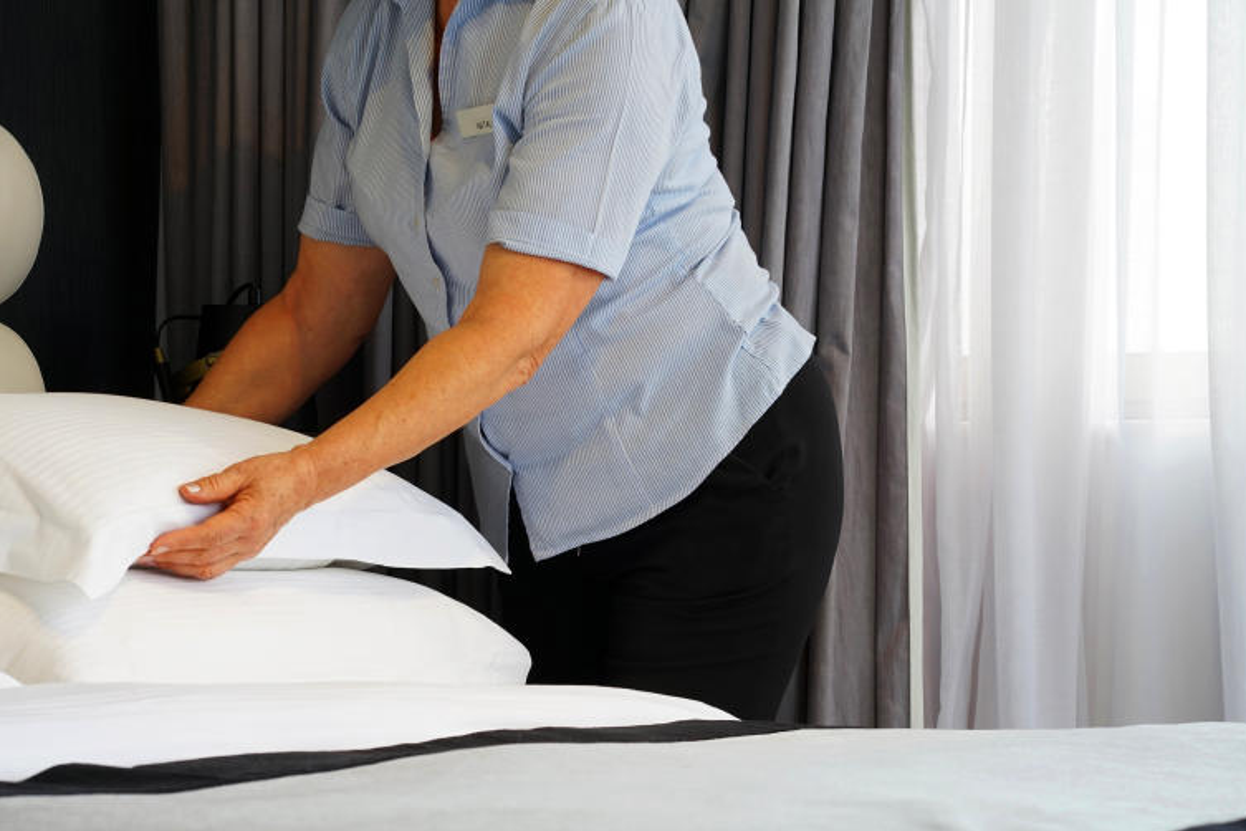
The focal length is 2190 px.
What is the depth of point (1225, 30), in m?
2.401
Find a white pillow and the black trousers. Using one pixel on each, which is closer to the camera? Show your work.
White pillow: at (126, 484), depth ≈ 181.0 cm
Black trousers: at (700, 573), depth ≈ 216.1 cm
Comparison: 181.0 < 216.1
Answer: white pillow
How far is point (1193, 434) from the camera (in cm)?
248.6
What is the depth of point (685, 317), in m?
2.145
